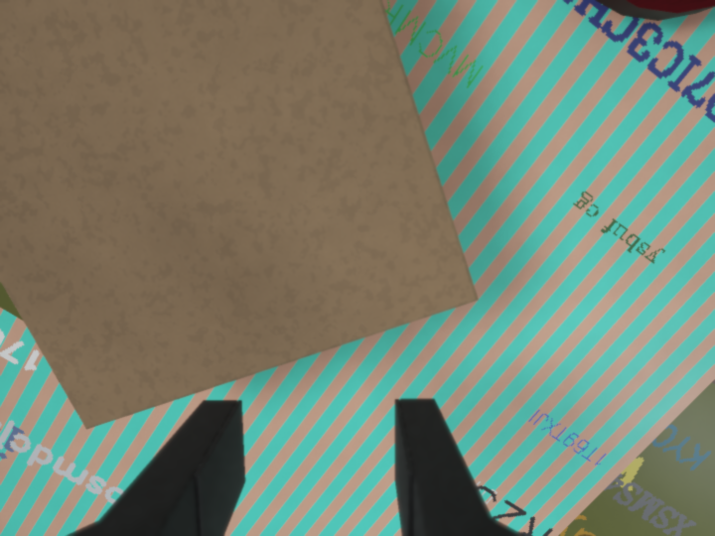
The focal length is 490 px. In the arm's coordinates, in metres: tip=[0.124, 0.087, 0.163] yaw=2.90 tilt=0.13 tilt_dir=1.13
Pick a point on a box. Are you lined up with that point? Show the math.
Box: pixel (212, 191)
Going straight down, the gripper lands at: (339, 318)
Error right in the image ≈ -0.028 m
Error up in the image ≈ 0.058 m
Image right, in the arm's axes = (cos(yaw), sin(yaw)) = (cos(2.90), sin(2.90)) = (-0.971, 0.239)
Image up, in the arm's axes = (-sin(yaw), cos(yaw)) = (-0.239, -0.971)
Move = error right * image right + error up * image up = -0.028 * (-0.971, 0.239) + 0.058 * (-0.239, -0.971) = (0.013, -0.063) m
Goal = tip + move = (0.124, 0.087) + (0.013, -0.063) = (0.137, 0.024) m
Length of the move = sqrt(0.013^2 + (-0.063)^2) = 0.064 m
Lined up (within 0.02 m)? 0.064 >= 0.02, so no
